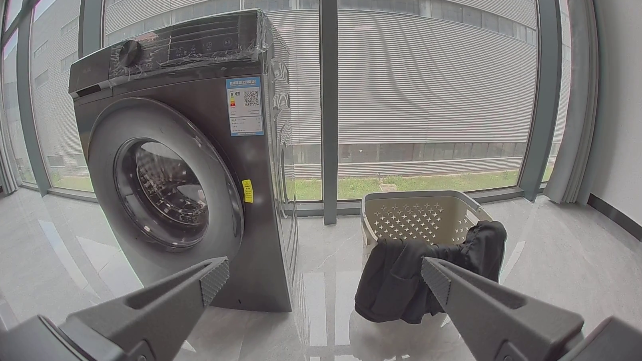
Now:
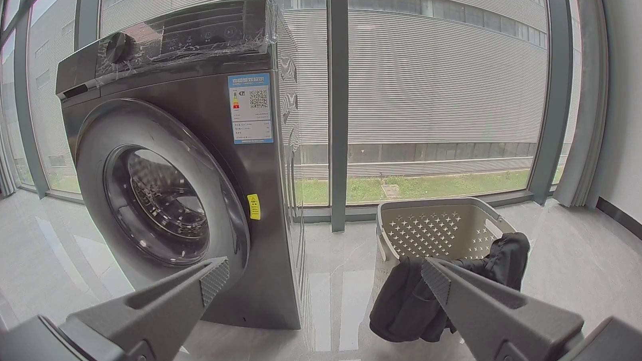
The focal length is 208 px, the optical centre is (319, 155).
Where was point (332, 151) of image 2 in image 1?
[323, 148]
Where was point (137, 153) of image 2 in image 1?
[144, 147]
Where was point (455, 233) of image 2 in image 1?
[438, 223]
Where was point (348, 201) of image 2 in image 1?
[342, 197]
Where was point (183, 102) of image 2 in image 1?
[188, 101]
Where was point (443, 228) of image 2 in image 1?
[426, 219]
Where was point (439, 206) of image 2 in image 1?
[422, 197]
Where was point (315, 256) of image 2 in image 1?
[308, 247]
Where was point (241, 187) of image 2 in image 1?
[237, 174]
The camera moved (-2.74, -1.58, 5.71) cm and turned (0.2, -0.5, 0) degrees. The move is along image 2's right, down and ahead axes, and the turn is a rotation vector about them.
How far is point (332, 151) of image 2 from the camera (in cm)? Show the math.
Match in image 1: (323, 148)
Lens distortion: small
With the camera's turn undone = (323, 148) rotated by (-0.2, 0.5, 0) degrees = (325, 149)
Disparity in x = 325 - 332 = -7 px, too small to triangulate
Depth by eye ≈ 85.7 cm
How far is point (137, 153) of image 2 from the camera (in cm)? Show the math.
Match in image 1: (144, 147)
Lens distortion: too large to triangulate
Depth by eye ≈ 35.7 cm
